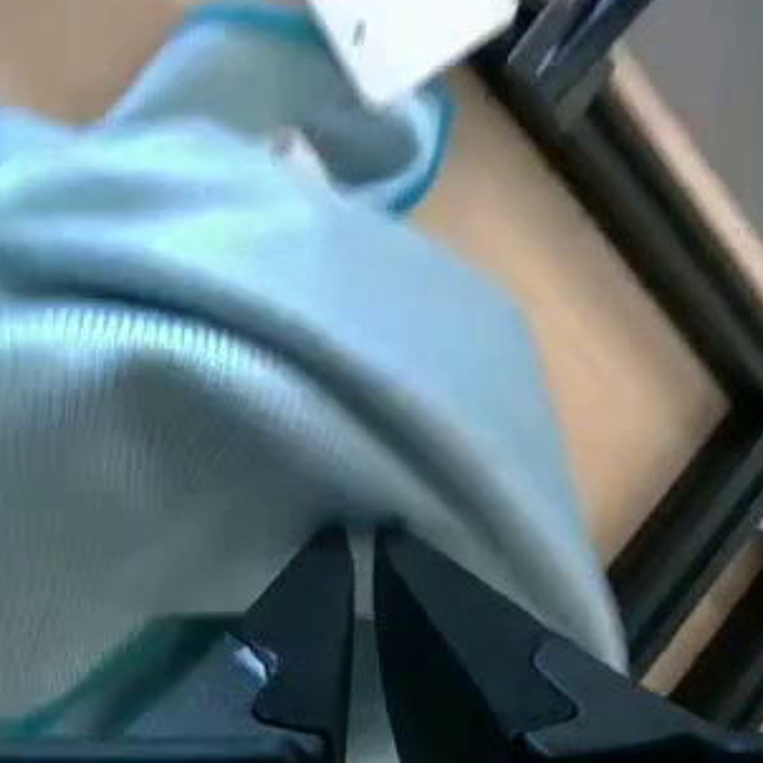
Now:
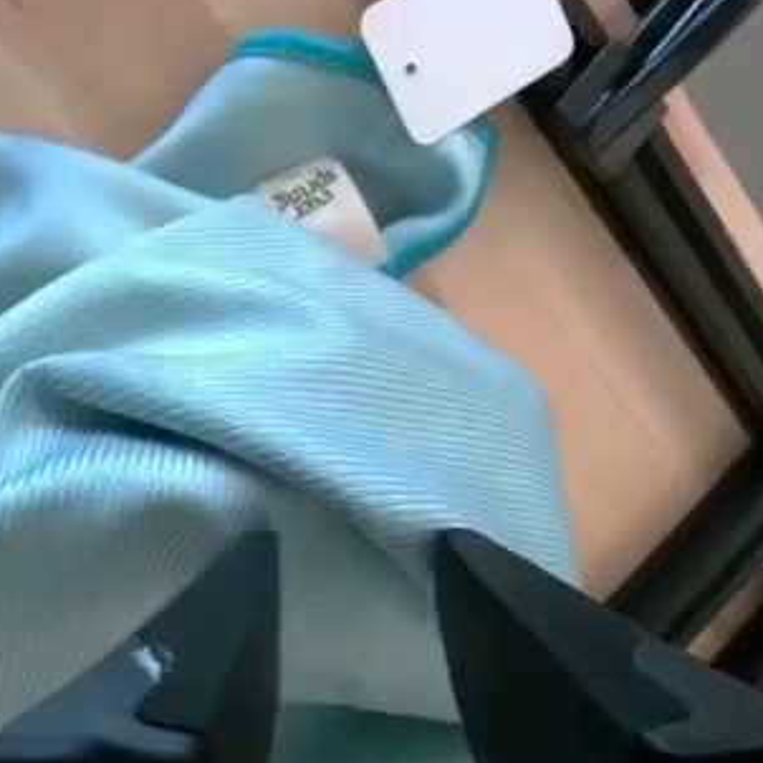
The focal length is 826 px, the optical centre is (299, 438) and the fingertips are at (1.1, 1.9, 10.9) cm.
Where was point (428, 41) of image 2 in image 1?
[376, 4]
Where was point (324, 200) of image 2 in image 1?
[284, 158]
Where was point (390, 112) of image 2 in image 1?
[341, 78]
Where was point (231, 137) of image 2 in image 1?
[187, 103]
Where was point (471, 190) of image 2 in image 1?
[428, 151]
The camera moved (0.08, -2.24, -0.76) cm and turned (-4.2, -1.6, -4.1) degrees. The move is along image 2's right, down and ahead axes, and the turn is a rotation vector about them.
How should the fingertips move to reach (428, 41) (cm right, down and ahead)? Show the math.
In image 1: (376, 4)
Lens distortion: small
Corrected for the turn = (376, 4) rotated by (4.2, 1.6, 4.1) degrees = (438, -70)
Shift in y = -70 - 41 = -111 px
Pixels from centre = -70 - 438 = -508 px
Depth = (focal length * move down - pixels from centre * move ahead) / shift = (826 * (-2.24) - (-508) * (-0.76)) / (-111) = (-1850.24 - 386.08) / (-111) = -2236.32 / (-111) = 20.1 cm
Right of the camera = (x - centre x) * depth / focal length = (428 - 299) * 20.1 / 826 = 3.1 cm
Down from the camera = (y - centre y) * depth / focal length = (41 - 438) * 20.1 / 826 = -9.7 cm
From the fingertips = (right, down, depth) - fingertips = (3.1, -9.7, 20.1) - (1.1, 1.9, 10.9) = (2.0, -11.6, 9.2) cm
Would closing now pinch that exact spot? no
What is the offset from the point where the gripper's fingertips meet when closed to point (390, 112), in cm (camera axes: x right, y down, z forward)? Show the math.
In image 1: (341, 78)
Lens distortion: small
Corrected for the turn = (341, 78) rotated by (4.2, 1.6, 4.1) degrees = (395, 8)
Shift in y = 8 - 112 = -104 px
Pixels from centre = 8 - 438 = -430 px
Depth = (focal length * move down - pixels from centre * move ahead) / shift = (826 * (-2.24) - (-430) * (-0.76)) / (-104) = (-1850.24 - 326.8) / (-104) = -2177.04 / (-104) = 20.9 cm
Right of the camera = (x - centre x) * depth / focal length = (390 - 299) * 20.9 / 826 = 2.3 cm
Down from the camera = (y - centre y) * depth / focal length = (112 - 438) * 20.9 / 826 = -8.2 cm
From the fingertips = (right, down, depth) - fingertips = (2.3, -8.2, 20.9) - (1.1, 1.9, 10.9) = (1.2, -10.1, 10.0) cm
Would closing now pinch that exact spot? no
